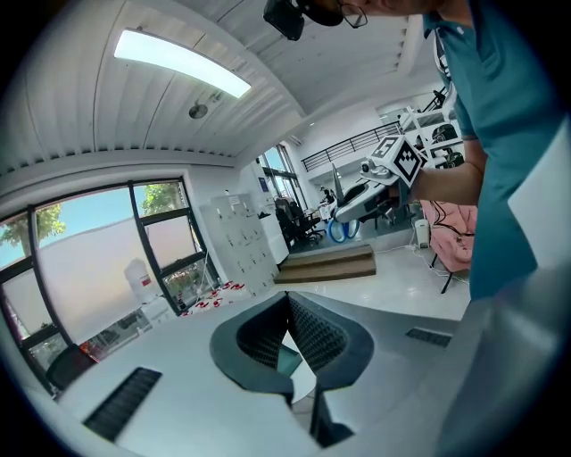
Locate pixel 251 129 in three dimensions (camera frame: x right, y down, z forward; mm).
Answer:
(-746, -2104, 2487)

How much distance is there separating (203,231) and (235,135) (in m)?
2.157

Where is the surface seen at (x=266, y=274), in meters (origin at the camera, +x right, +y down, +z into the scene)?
(-0.422, 1.036, 2.816)

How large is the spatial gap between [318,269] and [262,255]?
1.244 meters

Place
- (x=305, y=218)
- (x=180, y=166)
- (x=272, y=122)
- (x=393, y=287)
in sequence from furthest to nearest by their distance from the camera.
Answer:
(x=305, y=218), (x=272, y=122), (x=180, y=166), (x=393, y=287)

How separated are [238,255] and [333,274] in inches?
70.17

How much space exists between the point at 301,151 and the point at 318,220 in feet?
23.030

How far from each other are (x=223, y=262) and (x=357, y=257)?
2619mm

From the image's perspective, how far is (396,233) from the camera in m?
2.338

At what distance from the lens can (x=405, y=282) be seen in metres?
1.473

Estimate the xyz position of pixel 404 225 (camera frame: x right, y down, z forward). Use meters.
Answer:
(2.647, -0.037, 2.419)

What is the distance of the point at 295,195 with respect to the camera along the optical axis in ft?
24.305

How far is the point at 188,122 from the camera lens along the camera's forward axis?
5.108ft

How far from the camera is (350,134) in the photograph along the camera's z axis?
23.685 ft

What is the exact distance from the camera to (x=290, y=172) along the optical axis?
7.567m

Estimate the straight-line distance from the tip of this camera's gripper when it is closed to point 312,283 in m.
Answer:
2.664

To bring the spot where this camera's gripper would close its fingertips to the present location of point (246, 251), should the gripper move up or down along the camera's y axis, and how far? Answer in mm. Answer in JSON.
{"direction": "down", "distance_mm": 419}

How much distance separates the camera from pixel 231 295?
204.1cm

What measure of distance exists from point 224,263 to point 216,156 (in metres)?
2.520

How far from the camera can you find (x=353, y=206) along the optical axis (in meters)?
0.221

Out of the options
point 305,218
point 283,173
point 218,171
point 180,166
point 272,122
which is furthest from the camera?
point 283,173

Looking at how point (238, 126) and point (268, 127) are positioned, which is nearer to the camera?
point (238, 126)

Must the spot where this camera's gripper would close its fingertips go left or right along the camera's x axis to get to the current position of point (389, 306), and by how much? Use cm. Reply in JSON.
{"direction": "right", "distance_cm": 127.4}

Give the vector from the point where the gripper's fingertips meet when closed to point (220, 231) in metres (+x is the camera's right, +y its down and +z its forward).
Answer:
(-1.130, 0.026, 2.080)

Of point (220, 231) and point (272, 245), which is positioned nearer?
point (220, 231)

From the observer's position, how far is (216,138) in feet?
7.548

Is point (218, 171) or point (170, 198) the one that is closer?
point (170, 198)
